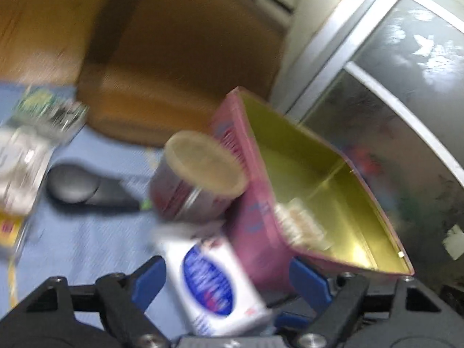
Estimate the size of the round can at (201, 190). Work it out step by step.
Physical span ≈ 7.2 cm
Edge pixels: (162, 153), (224, 212)
Apparent span = √((224 − 162)² + (212 − 153)²) = 86 px
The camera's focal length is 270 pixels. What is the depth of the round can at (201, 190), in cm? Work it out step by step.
Depth = focal length × physical span ÷ apparent span = 270 × 7.2 ÷ 86 = 22.6 cm
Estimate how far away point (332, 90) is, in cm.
56.4
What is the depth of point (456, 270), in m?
0.387
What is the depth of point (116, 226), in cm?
19.7
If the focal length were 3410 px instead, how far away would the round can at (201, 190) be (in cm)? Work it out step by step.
Depth = focal length × physical span ÷ apparent span = 3410 × 7.2 ÷ 86 = 285.5 cm
